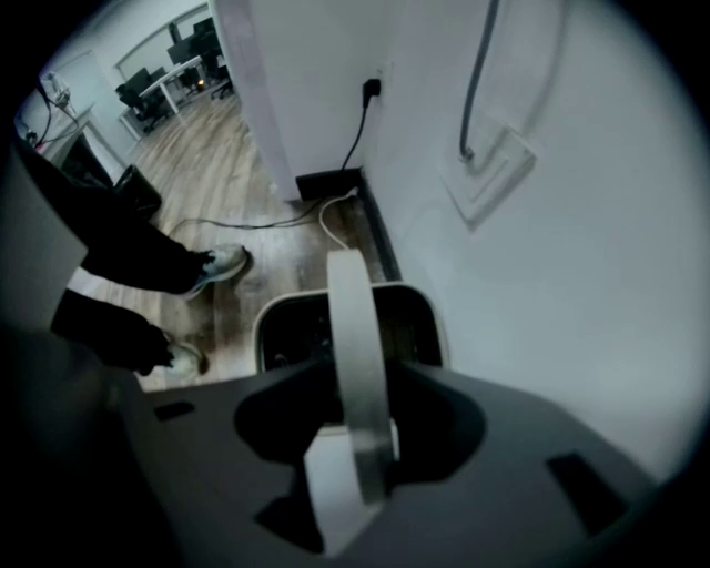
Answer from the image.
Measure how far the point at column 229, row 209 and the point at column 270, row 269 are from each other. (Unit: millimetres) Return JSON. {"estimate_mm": 342}
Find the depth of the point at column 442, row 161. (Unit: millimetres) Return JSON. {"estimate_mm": 154}
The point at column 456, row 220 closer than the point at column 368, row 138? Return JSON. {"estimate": true}
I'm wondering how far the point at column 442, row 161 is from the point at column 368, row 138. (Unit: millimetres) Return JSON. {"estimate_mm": 308}
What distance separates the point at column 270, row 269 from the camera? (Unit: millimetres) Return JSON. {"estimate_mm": 456}
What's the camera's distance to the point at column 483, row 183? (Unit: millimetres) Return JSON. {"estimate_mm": 114}
